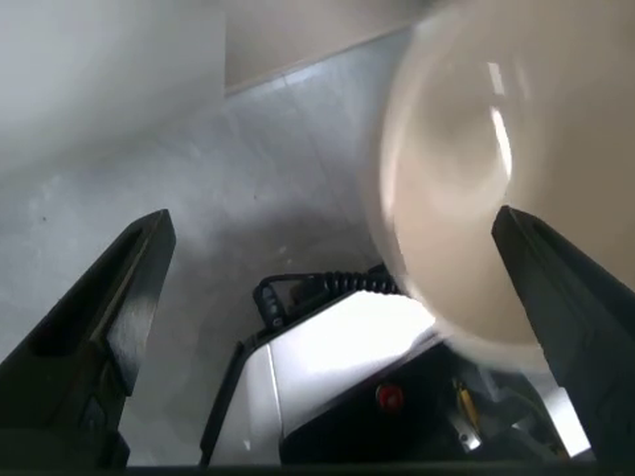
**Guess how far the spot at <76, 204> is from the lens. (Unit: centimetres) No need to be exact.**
From the lens, the spot at <76, 204> is about 60 cm away.

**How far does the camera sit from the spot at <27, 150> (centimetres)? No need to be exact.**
Seen from the camera, the spot at <27, 150> lies at a depth of 41 cm.

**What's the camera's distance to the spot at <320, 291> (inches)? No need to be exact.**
In camera coordinates, the spot at <320, 291> has a depth of 18 in.

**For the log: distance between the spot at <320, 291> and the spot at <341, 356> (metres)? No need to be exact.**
The segment joining the spot at <320, 291> and the spot at <341, 356> has a length of 0.07 m.

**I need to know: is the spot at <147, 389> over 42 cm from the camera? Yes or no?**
yes

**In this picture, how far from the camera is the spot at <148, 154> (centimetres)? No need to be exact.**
The estimated depth of the spot at <148, 154> from the camera is 63 cm.

